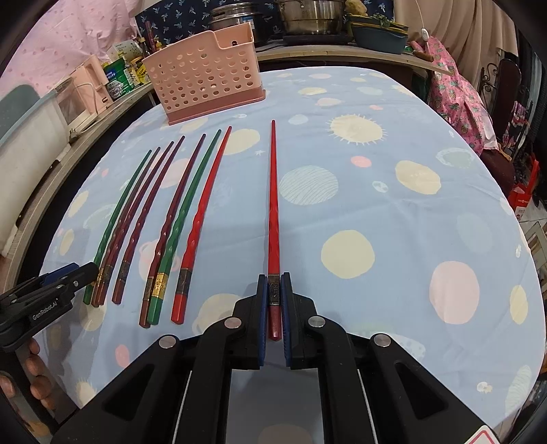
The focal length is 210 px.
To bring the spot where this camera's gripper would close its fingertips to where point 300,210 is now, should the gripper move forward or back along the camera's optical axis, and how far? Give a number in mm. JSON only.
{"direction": "forward", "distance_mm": 27}

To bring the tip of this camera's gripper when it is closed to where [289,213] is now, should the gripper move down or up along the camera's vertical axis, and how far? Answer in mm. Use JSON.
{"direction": "up", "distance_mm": 48}

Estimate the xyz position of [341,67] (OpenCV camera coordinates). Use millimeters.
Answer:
(167, -406, 396)

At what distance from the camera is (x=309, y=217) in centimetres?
15.2

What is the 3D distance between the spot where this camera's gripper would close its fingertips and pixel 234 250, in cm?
4.1

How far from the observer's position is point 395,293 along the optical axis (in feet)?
0.357

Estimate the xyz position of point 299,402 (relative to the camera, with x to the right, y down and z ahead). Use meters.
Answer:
(0.013, 0.093, 0.085)

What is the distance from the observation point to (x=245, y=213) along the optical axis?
164 millimetres

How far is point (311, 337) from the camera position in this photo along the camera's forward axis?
68 mm

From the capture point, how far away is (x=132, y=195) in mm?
214

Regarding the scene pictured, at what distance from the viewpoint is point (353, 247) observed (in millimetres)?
132

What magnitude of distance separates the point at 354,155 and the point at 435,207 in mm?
89

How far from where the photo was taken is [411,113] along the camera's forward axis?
0.223m

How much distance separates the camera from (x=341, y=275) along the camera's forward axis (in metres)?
0.123

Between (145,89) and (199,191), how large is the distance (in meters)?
0.578

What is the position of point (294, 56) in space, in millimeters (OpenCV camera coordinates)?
(60, -539, 495)

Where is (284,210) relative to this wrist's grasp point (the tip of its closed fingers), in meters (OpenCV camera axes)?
(0.006, -0.051, 0.031)

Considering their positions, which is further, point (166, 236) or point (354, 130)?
point (354, 130)

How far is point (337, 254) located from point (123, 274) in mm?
176

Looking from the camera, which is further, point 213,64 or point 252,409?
point 213,64

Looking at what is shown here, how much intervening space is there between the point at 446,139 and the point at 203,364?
1.028 feet

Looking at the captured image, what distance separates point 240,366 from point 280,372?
50mm

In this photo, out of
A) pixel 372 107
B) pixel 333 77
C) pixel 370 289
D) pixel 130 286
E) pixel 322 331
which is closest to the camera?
pixel 322 331

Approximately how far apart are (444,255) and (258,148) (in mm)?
198

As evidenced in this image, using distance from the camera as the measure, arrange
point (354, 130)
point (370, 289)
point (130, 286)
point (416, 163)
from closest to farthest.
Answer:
point (370, 289)
point (130, 286)
point (416, 163)
point (354, 130)

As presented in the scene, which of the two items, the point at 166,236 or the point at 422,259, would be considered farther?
the point at 166,236

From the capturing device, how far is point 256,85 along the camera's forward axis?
283mm
